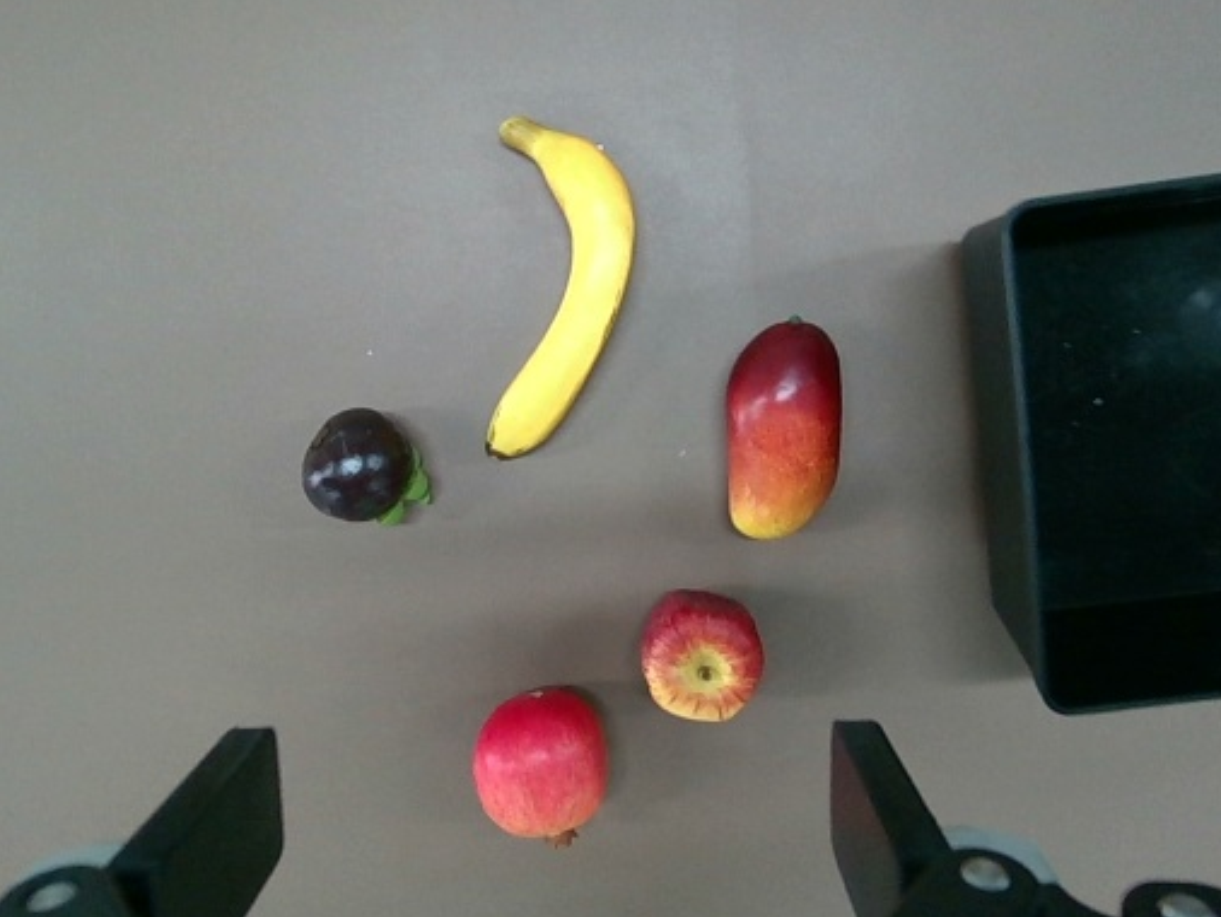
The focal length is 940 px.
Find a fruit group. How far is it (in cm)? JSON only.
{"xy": [700, 647], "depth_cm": 49.9}
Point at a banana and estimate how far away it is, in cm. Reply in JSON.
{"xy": [589, 187], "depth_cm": 50.2}
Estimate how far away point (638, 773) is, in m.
0.57
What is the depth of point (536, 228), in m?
0.54
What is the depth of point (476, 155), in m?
0.54
